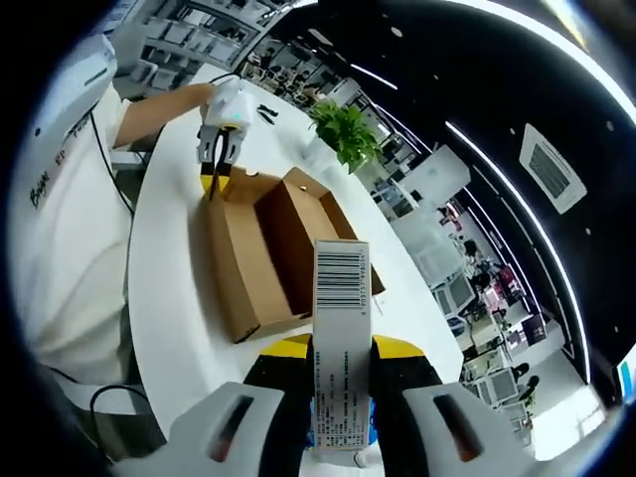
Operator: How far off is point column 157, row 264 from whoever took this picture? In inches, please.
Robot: 8.8in
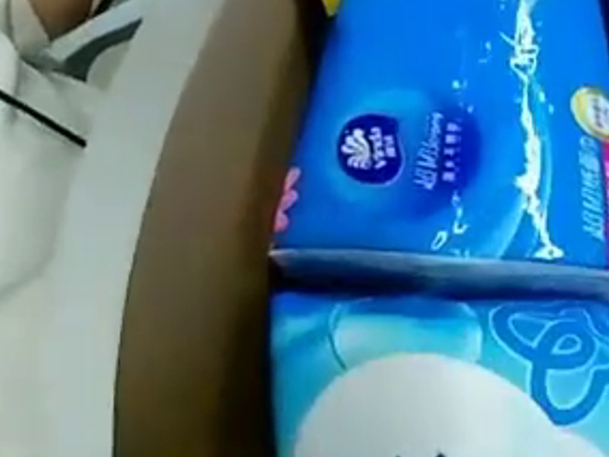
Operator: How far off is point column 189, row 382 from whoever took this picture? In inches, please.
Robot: 3.9in
